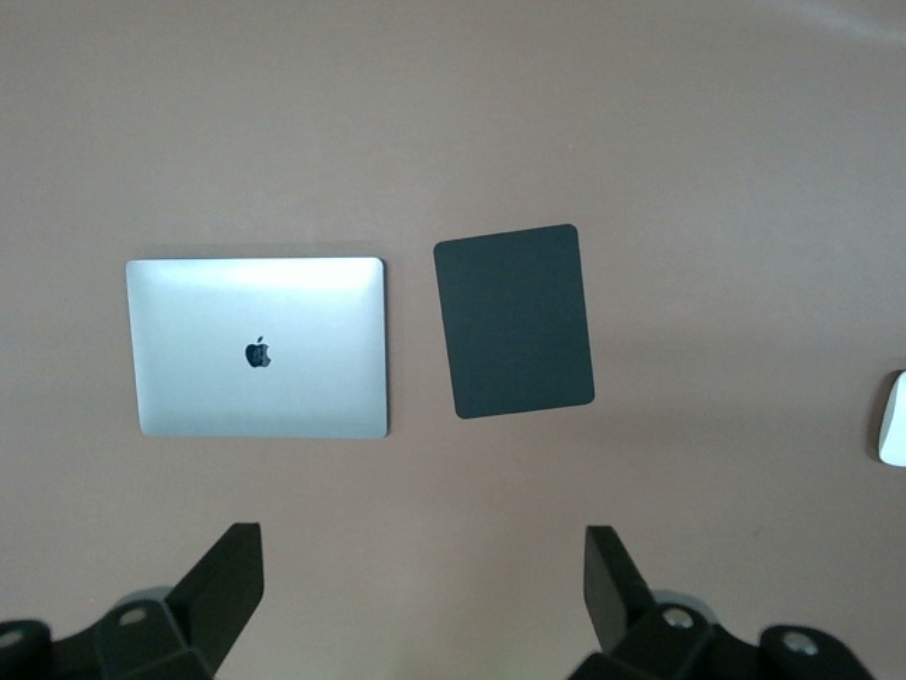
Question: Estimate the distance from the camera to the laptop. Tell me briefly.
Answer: 64.5 centimeters or so.

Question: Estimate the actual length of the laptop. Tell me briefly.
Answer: 30.3 centimeters, roughly.

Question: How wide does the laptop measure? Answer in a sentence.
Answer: I'd put it at 20.9 centimeters.

